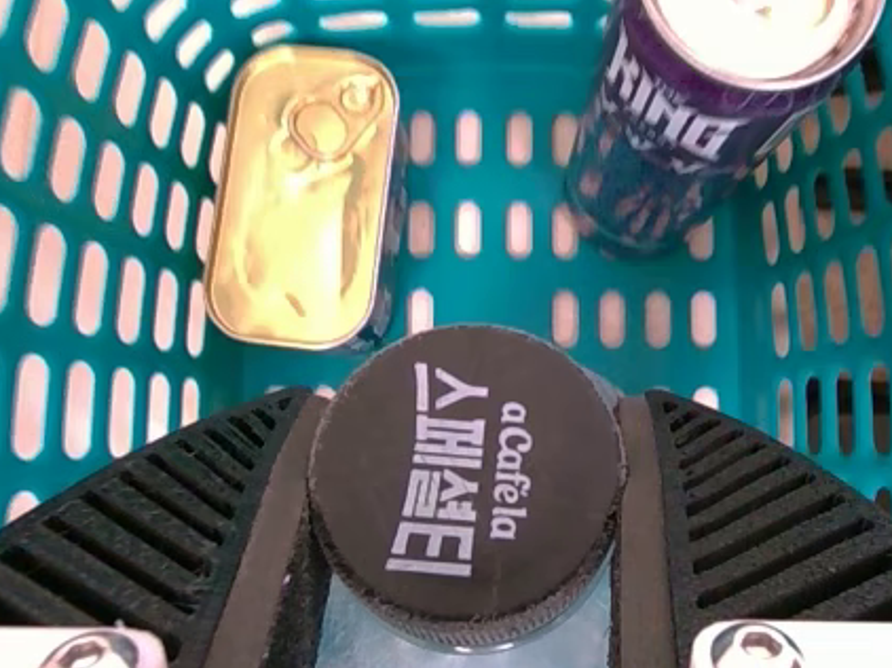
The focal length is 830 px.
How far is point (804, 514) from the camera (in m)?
0.095
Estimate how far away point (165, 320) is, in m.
0.266
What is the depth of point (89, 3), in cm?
22.4
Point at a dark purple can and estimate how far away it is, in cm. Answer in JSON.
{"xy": [738, 22], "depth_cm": 17.9}
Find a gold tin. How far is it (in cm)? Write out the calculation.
Pixel: (307, 233)
Edges: (292, 345), (330, 50)
Span in the image = √((330 − 292)² + (345 − 50)²) = 297 px
Physical span ≈ 10.1 cm
Distance = focal length × physical span ÷ span in the image = 830 × 10.1 ÷ 297 = 28.2 cm
